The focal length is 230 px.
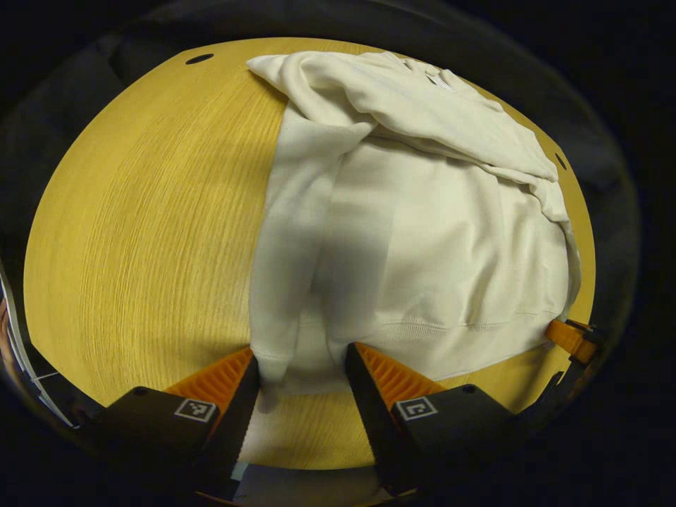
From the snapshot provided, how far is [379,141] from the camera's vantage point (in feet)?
0.407

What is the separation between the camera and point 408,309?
113mm

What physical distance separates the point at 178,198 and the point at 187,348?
0.101m

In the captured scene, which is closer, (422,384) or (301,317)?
(422,384)

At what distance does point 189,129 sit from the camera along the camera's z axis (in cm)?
10.5

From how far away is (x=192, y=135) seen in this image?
0.106 metres

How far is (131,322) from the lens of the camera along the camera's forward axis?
9.1cm

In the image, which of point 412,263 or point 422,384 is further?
point 412,263

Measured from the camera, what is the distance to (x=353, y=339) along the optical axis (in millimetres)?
108

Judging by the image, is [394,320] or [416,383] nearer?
[416,383]

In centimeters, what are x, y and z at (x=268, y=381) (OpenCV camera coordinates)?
(-3.5, 7.8, 9.8)

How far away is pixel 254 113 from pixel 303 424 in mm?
241

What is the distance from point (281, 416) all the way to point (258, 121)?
219 mm

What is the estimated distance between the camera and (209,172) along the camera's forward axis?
0.354 feet

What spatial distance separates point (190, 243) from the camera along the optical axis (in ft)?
0.340

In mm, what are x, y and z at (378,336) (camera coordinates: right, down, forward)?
(22, 49, 110)

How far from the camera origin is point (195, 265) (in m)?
0.104

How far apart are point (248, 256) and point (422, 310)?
0.323 feet

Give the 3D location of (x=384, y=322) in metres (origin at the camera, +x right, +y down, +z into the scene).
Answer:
(0.025, 0.041, 0.111)

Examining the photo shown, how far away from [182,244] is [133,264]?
0.041 meters
